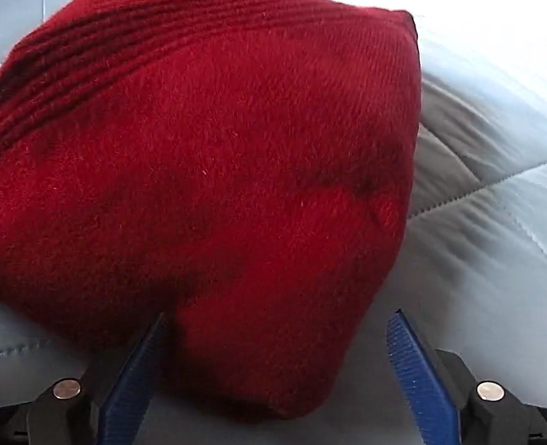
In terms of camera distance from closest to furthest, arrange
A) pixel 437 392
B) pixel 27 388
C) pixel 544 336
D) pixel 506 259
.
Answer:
pixel 437 392 < pixel 27 388 < pixel 544 336 < pixel 506 259

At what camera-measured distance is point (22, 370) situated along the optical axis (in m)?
0.113

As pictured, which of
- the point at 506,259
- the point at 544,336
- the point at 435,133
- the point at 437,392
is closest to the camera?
the point at 437,392

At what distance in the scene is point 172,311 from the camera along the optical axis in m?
0.116

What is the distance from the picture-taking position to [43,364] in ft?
0.384

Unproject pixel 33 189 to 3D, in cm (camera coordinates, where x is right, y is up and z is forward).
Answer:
(-8.9, 1.2, 11.9)

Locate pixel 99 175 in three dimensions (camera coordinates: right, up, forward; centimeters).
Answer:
(-6.2, 1.7, 12.4)

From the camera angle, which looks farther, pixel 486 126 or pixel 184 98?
pixel 486 126

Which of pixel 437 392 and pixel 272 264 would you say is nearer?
pixel 437 392

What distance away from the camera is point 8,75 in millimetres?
128

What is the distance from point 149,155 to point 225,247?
1.73 inches

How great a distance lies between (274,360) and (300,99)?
0.318 ft

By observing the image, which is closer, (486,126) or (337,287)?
(337,287)

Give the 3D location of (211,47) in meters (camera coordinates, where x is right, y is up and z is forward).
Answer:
(-0.028, 0.077, 0.153)

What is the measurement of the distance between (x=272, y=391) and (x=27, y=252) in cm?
9.6

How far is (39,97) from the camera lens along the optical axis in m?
0.130

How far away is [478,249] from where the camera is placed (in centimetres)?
18.3

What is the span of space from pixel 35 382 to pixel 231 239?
0.094 m

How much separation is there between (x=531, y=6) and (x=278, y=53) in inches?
25.98

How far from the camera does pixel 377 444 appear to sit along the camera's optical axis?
0.392 feet

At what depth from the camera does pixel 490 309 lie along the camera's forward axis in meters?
0.161

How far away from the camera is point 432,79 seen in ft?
0.957

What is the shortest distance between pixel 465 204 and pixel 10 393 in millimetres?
246
